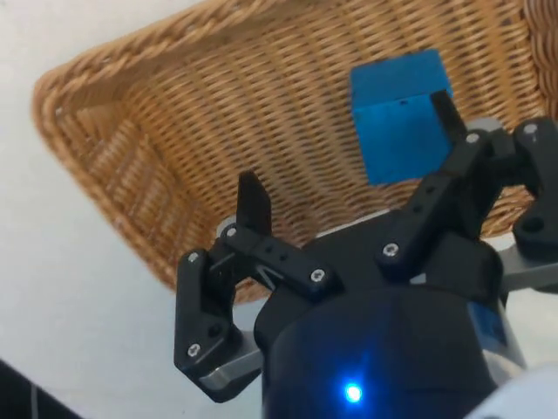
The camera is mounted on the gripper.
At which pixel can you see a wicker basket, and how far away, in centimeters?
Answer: [156, 130], 35.3 cm
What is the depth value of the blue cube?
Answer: 26.7 cm.
